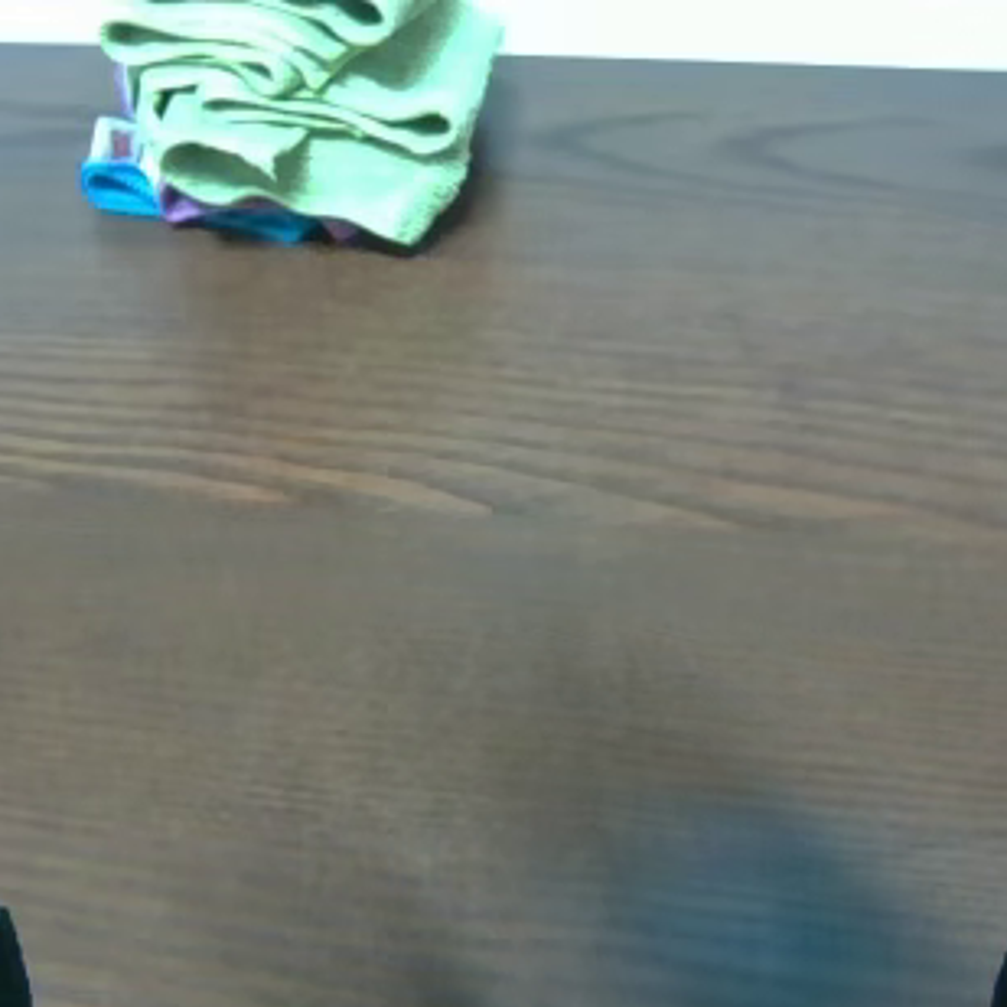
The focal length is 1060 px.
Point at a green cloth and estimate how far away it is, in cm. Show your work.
Location: (317, 118)
Edge pixels: (138, 123), (474, 123)
Size in the image = 474 - 138 = 336 px
True size ≈ 12.2 cm
Depth = focal length · true size / size in the image = 1060 · 12.2 / 336 = 38.5 cm
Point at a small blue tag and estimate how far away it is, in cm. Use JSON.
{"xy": [118, 171], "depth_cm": 42.8}
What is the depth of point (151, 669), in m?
0.28
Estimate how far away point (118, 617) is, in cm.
29.3
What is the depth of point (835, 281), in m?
0.41
